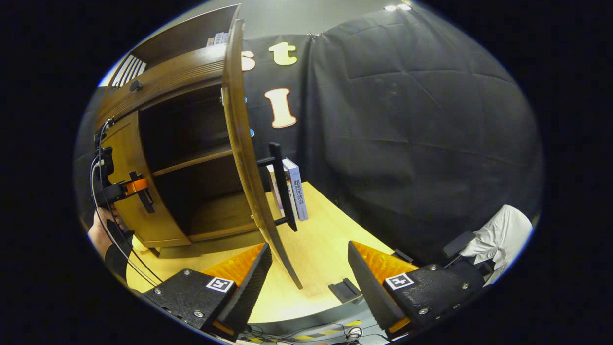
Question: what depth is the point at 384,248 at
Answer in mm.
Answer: 409

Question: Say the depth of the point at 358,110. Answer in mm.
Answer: 677

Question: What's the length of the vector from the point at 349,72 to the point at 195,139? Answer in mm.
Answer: 819

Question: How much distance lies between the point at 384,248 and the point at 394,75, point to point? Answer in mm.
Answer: 765

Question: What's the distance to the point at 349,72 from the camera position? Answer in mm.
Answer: 641

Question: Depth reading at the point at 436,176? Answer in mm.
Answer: 475

